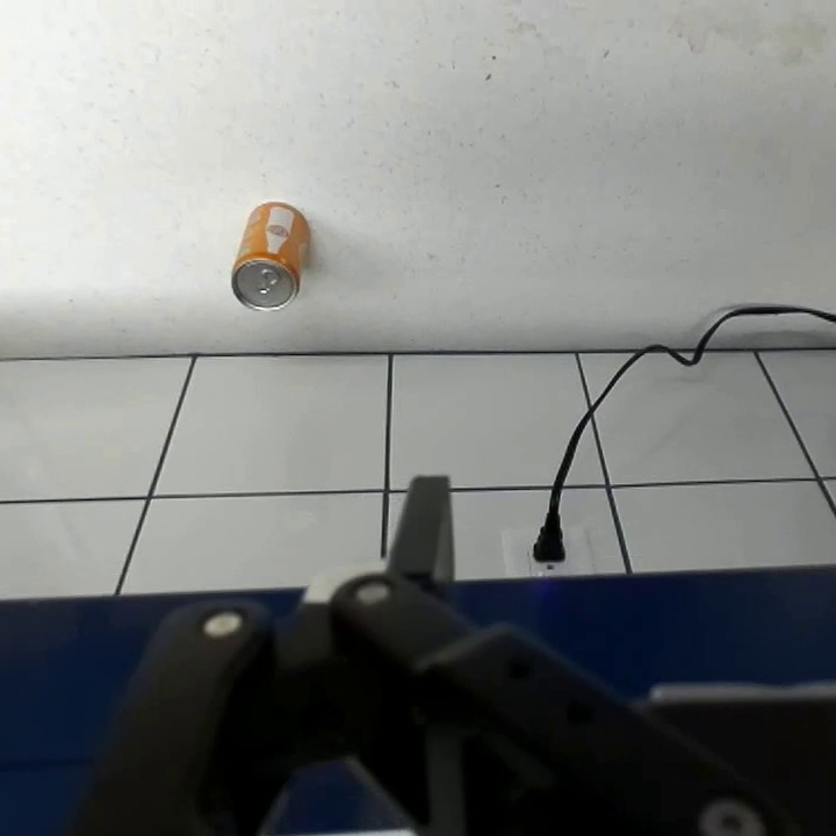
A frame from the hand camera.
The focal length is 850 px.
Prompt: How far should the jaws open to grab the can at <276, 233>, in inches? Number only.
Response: 2.1

